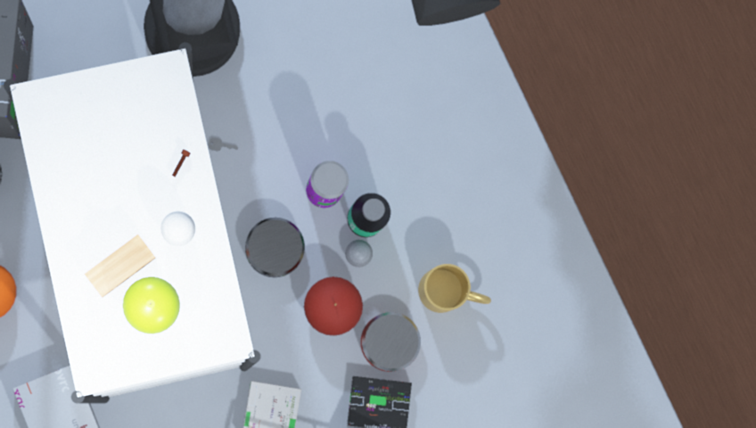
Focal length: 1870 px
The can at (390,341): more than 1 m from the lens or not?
Yep
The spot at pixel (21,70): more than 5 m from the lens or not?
Nope
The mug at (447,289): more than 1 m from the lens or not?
Yep
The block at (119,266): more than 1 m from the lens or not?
Yep
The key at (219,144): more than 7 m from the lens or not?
Nope
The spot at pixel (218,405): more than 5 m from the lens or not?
Nope
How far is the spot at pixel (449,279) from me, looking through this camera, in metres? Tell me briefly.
Estimated at 2.72 m.
